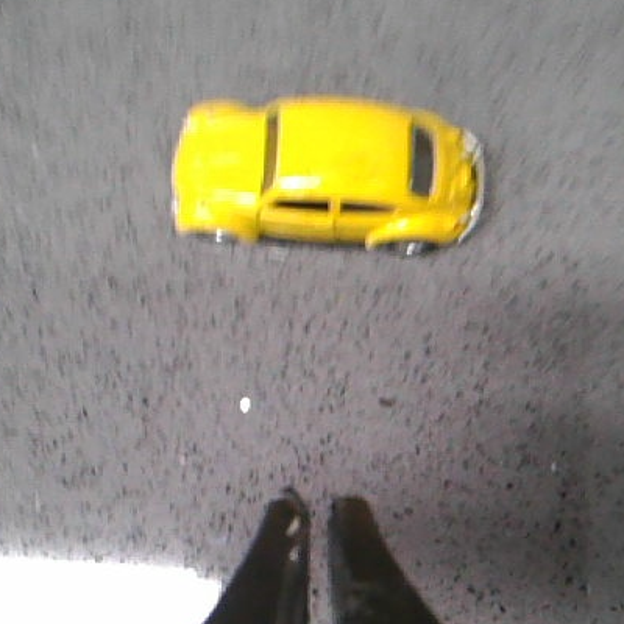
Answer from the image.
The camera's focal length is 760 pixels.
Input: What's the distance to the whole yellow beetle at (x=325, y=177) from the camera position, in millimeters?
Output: 246 millimeters
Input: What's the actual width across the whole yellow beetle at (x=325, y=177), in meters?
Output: 0.049 meters
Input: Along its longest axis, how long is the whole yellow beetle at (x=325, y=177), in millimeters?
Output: 110 millimeters
